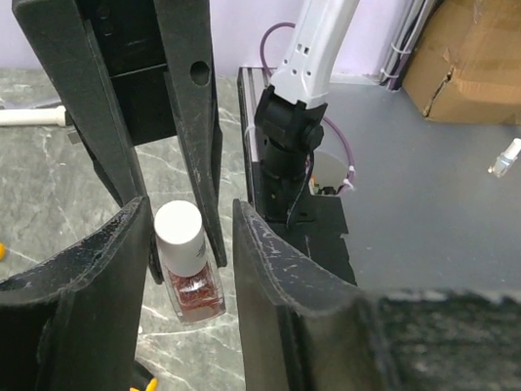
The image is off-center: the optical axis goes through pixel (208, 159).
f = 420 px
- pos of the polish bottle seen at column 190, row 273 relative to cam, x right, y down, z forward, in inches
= (-0.3, 1.6, 6.0)
